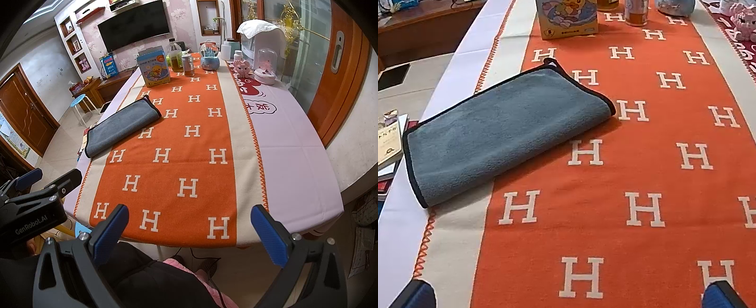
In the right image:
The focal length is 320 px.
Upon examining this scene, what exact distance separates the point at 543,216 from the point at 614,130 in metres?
0.168

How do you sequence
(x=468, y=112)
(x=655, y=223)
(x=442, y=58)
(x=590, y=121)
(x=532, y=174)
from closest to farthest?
(x=655, y=223) → (x=532, y=174) → (x=590, y=121) → (x=468, y=112) → (x=442, y=58)

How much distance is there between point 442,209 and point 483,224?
0.219 feet

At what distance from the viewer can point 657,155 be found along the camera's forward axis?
1.379ft

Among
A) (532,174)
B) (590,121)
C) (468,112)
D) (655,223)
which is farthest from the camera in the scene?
(468,112)

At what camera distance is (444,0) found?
2077mm

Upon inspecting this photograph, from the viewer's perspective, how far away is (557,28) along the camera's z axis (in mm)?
641

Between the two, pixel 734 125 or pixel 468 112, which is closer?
pixel 734 125

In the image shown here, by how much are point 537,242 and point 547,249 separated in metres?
0.015

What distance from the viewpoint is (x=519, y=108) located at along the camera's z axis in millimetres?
491

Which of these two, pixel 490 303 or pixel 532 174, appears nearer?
pixel 490 303

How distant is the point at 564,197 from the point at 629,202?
7.9cm

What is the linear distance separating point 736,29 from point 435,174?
27.61 inches

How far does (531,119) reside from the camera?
18.37 inches

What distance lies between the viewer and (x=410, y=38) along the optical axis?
2095mm

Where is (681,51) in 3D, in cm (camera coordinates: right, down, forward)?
(23.0, -21.2, 59.7)

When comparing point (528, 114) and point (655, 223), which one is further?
point (528, 114)

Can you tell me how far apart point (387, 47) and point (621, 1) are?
6.882ft

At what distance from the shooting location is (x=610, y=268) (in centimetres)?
32.2

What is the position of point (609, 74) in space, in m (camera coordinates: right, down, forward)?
(0.076, -0.141, 0.552)

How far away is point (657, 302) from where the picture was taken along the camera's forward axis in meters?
0.291

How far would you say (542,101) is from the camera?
0.495 meters

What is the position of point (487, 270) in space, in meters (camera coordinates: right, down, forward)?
(-0.089, 0.128, 0.331)
